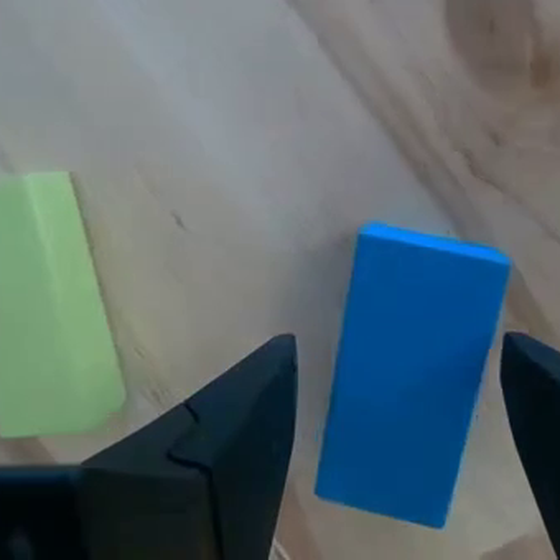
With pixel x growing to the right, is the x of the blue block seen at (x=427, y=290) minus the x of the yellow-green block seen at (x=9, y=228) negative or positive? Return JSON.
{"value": "positive"}
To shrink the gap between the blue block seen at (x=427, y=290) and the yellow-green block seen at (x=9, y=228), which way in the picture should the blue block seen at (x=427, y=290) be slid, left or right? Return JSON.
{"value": "left"}
